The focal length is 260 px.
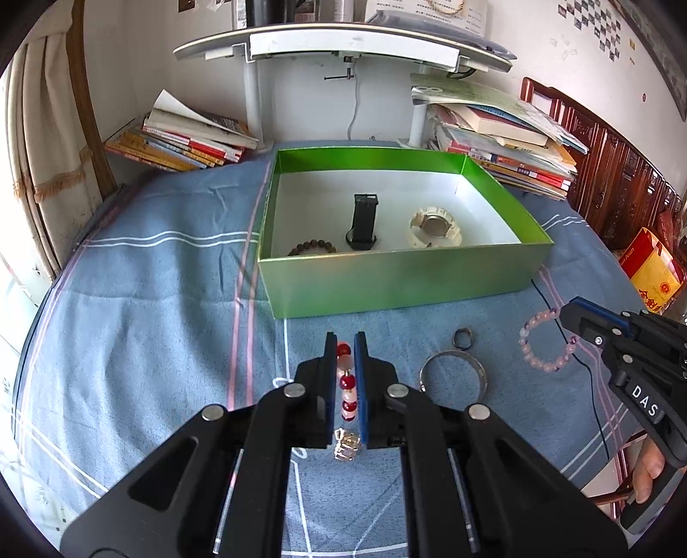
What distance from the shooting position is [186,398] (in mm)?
169

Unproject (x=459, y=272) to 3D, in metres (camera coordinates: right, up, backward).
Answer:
(0.100, 0.000, -0.211)

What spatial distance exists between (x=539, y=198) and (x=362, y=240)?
409mm

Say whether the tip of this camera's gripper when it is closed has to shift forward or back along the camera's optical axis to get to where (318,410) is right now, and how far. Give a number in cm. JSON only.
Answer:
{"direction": "back", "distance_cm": 6.1}

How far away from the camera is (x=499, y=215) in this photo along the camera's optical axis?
0.959ft

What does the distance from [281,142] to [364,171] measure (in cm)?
31.0

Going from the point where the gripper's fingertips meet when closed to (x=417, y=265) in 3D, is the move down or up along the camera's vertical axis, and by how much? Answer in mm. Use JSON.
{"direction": "up", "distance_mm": 40}

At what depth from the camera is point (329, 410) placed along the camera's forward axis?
0.233 feet

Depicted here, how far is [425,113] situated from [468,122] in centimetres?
15.7

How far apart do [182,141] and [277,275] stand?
1.288ft

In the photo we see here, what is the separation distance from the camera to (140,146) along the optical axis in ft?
1.170

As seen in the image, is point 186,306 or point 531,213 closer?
point 186,306

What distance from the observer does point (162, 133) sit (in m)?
0.343

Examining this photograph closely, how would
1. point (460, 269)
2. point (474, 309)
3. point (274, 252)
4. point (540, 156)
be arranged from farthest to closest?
point (540, 156) → point (274, 252) → point (474, 309) → point (460, 269)

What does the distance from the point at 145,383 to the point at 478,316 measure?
0.320 metres

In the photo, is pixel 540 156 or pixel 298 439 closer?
pixel 298 439

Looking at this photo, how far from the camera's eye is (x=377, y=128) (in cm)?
56.6

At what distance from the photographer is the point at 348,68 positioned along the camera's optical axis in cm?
41.4

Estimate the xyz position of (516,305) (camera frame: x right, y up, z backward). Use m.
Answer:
(0.191, -0.036, -0.243)

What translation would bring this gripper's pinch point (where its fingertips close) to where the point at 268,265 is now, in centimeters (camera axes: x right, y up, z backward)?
(-5.0, 4.0, -4.4)

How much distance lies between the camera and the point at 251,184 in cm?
38.3

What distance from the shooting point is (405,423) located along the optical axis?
61mm

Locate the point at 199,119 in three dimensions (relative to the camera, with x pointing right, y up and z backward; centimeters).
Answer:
(-24.8, 26.5, -35.2)

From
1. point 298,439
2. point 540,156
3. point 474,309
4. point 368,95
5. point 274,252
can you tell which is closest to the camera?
point 298,439

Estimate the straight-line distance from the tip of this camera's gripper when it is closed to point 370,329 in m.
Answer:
0.098

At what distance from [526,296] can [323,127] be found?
537mm

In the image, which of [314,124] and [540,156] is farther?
[314,124]
